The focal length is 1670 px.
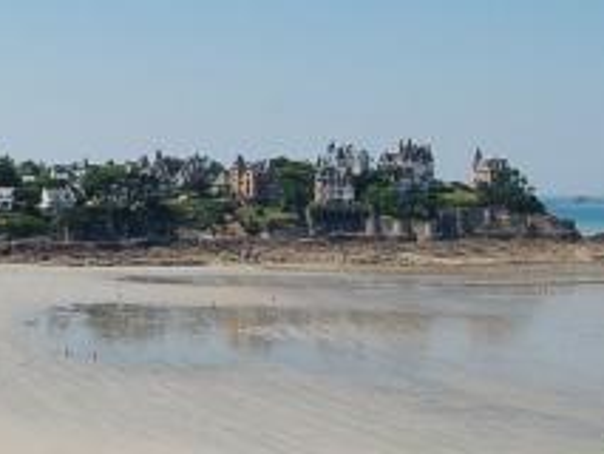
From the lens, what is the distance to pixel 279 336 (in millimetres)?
70461

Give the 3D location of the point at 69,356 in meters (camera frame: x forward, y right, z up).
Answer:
(61.93, -8.67, -4.82)

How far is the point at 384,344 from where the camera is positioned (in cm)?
6740

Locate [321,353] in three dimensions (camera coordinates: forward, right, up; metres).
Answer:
(64.00, 0.73, -4.80)

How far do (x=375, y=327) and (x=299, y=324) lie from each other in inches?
138

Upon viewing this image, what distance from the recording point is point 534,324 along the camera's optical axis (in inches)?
3083

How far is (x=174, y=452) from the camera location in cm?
4138

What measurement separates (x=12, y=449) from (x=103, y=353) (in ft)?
73.4

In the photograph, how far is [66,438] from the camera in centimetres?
4297

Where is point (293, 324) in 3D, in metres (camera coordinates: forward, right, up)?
(75.85, -0.40, -4.42)

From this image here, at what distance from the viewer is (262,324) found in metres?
75.9

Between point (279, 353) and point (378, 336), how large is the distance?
27.1ft

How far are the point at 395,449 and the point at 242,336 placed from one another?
28.2m

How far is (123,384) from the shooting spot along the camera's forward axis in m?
54.1

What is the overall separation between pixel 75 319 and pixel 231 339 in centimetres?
1178

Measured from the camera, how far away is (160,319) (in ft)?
259

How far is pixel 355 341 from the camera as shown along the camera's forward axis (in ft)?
224
